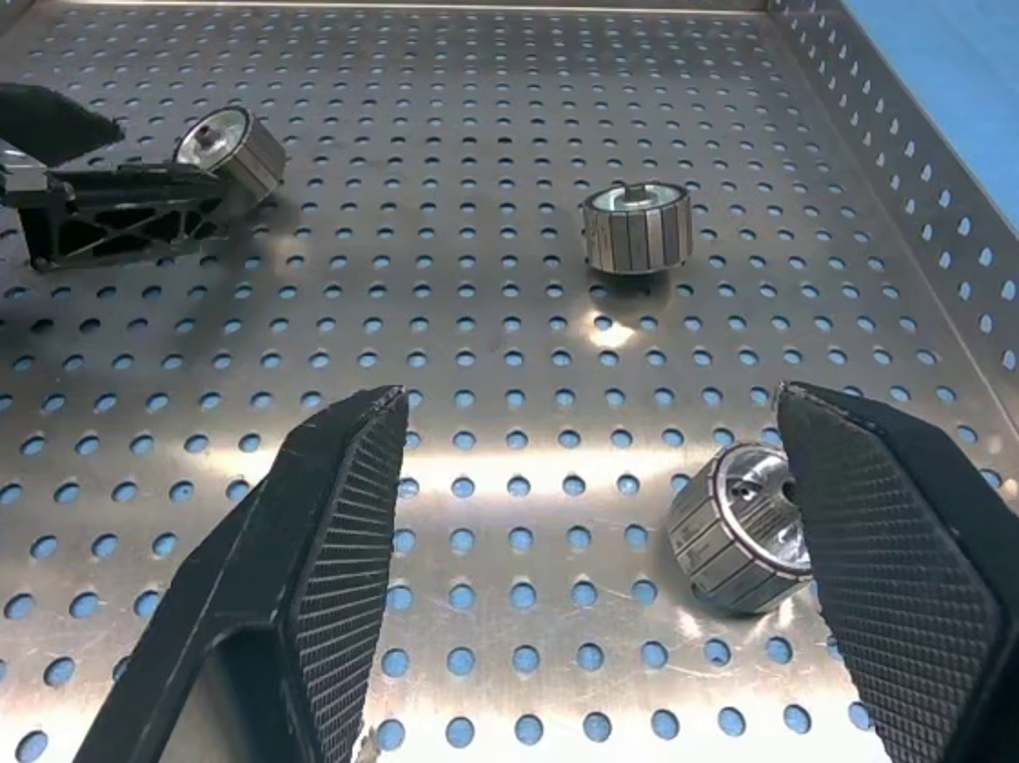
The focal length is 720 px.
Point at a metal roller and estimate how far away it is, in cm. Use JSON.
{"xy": [734, 518], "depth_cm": 16.4}
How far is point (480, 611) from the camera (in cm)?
17.9
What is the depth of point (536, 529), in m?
0.194
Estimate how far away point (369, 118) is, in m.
0.328
